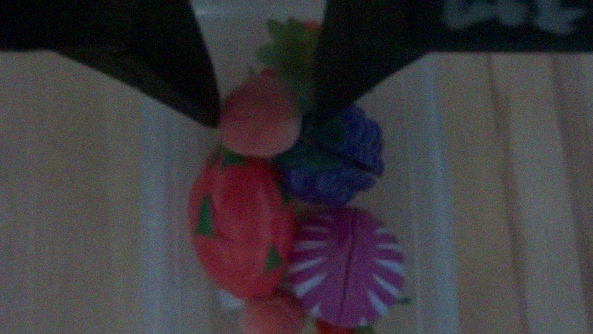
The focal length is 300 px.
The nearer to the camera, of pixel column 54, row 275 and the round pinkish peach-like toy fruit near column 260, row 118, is the round pinkish peach-like toy fruit near column 260, row 118.
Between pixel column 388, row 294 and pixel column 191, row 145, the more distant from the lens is pixel column 191, row 145.
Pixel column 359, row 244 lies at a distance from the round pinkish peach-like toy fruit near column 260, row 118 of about 68mm.
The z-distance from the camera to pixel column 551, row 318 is 186mm.
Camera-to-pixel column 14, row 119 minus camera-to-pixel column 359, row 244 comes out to 28mm.
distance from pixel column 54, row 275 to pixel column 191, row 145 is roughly 94mm
